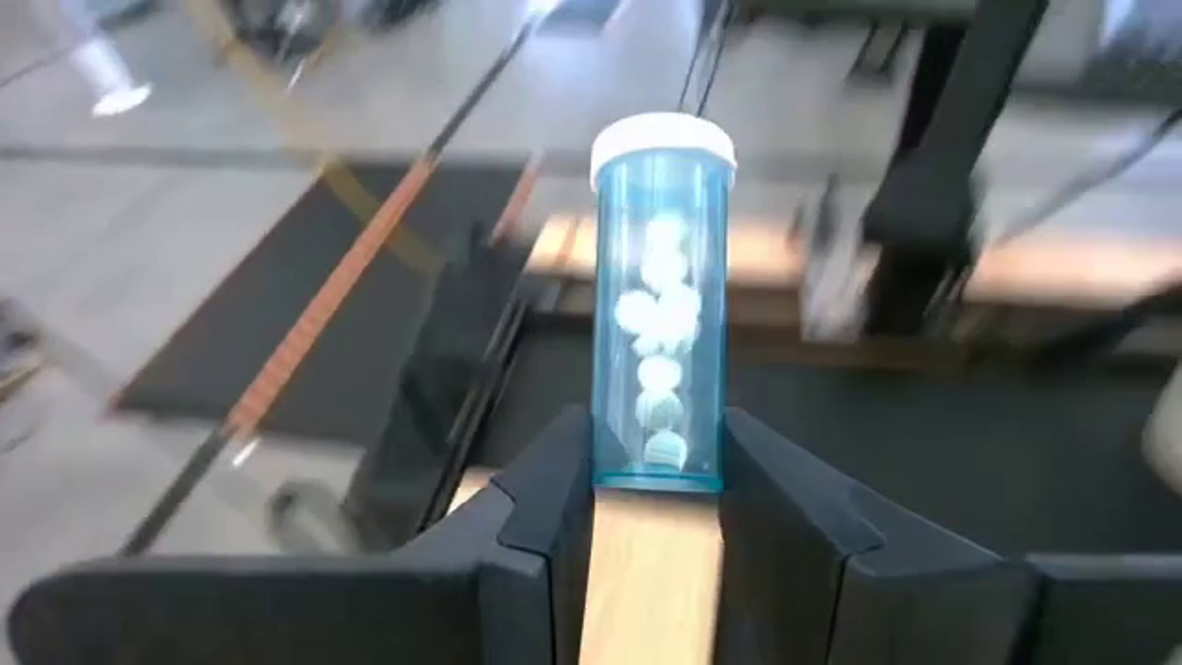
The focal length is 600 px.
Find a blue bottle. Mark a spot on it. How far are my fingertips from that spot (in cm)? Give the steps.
Where the fingertips would meet: at (651, 443), depth ≈ 11.0 cm
Blue bottle: at (662, 154), depth ≈ 10.2 cm
Ahead = object depth − fingertip depth = 10.2 − 11.0 = -0.8 cm
Right of the fingertips ≈ 0.1 cm
Down from the fingertips ≈ -5.1 cm
Total distance = √(ahead² + right² + down²) = √((-0.8)² + 0.1² + (-5.1)²) = 5.2 cm
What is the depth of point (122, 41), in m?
4.45
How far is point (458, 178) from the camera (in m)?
2.56
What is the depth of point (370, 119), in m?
3.10
